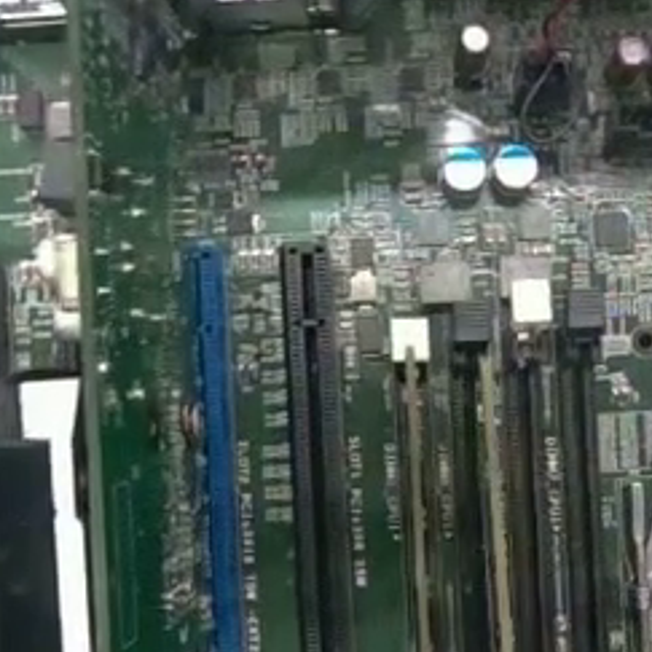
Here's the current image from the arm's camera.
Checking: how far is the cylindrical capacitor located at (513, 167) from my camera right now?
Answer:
about 0.194 metres
